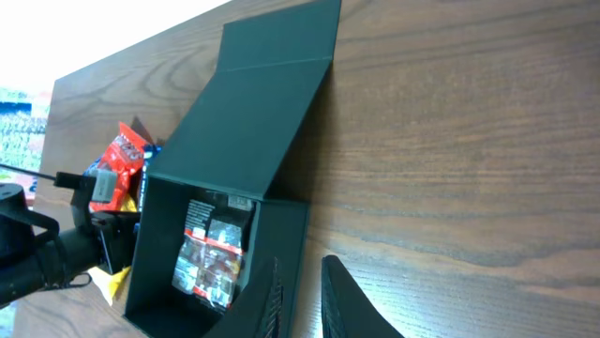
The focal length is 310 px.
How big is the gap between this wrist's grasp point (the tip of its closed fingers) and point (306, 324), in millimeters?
259

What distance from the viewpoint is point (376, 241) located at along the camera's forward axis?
289 mm

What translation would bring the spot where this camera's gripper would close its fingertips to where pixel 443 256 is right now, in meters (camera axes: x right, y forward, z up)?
(0.124, 0.160, -0.040)

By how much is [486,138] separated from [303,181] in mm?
181

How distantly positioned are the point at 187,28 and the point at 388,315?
52.5cm

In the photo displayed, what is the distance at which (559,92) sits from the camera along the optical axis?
0.225 metres

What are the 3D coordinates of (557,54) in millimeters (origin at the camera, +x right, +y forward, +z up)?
(197, 229, 85)

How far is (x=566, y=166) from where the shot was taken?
0.217 m

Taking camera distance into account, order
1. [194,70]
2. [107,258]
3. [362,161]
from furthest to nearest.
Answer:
[194,70], [107,258], [362,161]

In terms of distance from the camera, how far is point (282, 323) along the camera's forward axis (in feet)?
1.035

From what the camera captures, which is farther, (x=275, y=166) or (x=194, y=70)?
(x=194, y=70)

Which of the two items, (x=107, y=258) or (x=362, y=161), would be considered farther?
(x=107, y=258)

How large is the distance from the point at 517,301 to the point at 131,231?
41.6cm

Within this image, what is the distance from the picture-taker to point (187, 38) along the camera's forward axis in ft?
1.696

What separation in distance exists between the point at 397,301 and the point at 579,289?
4.98 inches

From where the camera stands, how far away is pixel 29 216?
1.048 ft

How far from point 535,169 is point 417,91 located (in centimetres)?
11.4

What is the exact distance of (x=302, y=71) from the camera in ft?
1.153

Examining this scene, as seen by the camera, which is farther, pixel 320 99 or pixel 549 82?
pixel 320 99

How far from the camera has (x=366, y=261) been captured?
0.291 m

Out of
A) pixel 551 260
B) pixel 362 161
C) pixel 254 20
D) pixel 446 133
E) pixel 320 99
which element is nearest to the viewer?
pixel 551 260

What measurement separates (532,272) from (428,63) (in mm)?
191

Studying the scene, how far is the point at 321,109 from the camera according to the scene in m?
0.344

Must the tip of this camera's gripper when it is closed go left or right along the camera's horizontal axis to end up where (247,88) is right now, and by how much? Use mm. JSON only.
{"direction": "left", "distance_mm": 62}

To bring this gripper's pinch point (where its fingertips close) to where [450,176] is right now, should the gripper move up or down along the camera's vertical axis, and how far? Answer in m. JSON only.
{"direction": "up", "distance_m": 0.028}

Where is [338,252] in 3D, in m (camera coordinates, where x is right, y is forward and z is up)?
(0.042, 0.308, -0.086)

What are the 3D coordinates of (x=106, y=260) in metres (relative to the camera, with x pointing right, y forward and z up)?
(-0.235, 0.372, -0.114)
